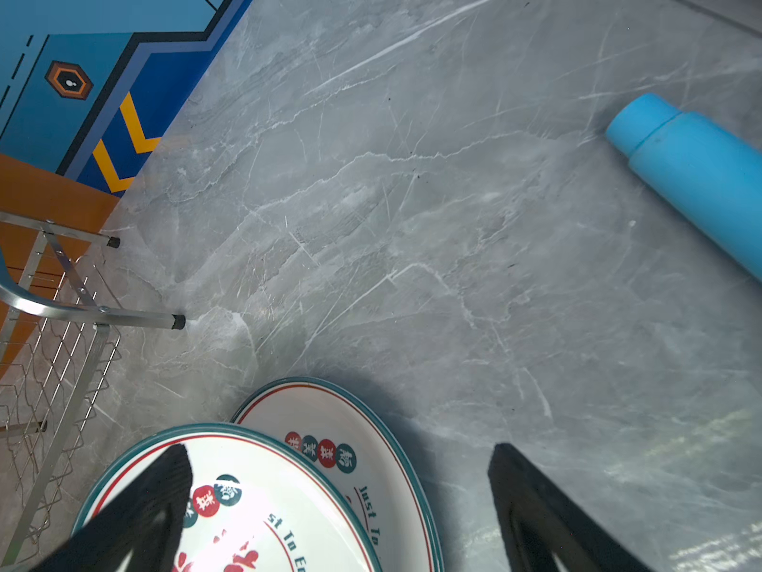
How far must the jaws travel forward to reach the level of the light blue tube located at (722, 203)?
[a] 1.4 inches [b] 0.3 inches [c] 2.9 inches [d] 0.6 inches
[c]
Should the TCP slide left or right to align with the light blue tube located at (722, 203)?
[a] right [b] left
[a]
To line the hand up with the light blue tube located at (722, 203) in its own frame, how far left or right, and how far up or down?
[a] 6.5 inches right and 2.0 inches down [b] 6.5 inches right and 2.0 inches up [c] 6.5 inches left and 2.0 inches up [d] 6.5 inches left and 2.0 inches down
[b]
